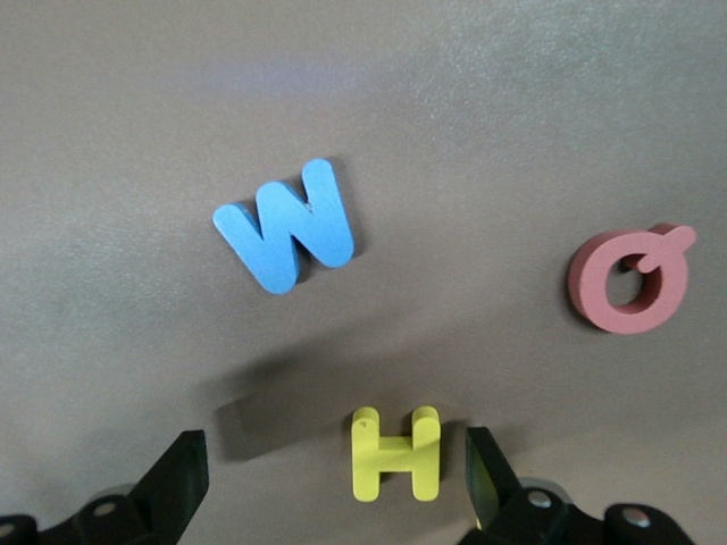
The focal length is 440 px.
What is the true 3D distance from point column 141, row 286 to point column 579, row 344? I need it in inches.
The distance is about 5.7 inches.
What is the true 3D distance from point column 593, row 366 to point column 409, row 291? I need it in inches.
The distance is about 2.7 inches.
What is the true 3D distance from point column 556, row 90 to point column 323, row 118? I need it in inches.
The distance is about 2.7 inches.
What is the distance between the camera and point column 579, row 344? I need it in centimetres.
It's 14.5 centimetres away.
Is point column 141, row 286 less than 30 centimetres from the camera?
yep
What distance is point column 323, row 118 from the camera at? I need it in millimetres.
Point column 323, row 118 sits about 131 millimetres away.
